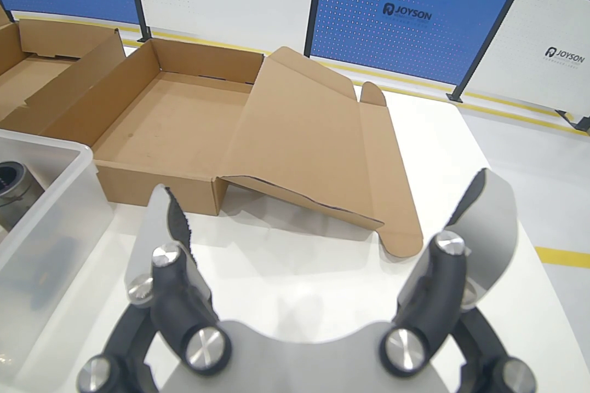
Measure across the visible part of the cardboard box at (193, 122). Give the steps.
True size ≈ 47.7 cm
Edge pixels: (79, 101), (402, 163)
Apparent size = √((402 - 79)² + (163 - 101)²) = 329 px
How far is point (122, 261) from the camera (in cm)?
26.1
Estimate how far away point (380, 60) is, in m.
2.328
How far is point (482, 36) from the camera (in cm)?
206.6
